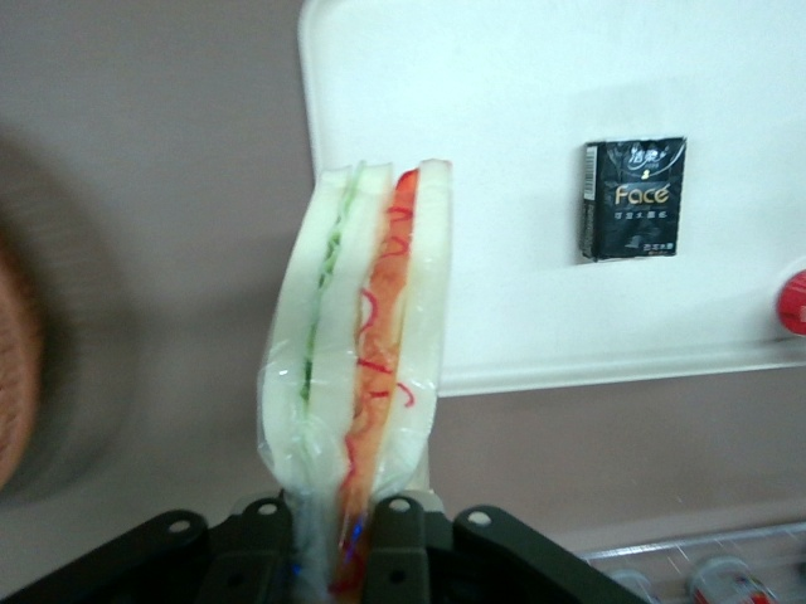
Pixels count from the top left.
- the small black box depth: 29.1 centimetres
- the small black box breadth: 5.7 centimetres
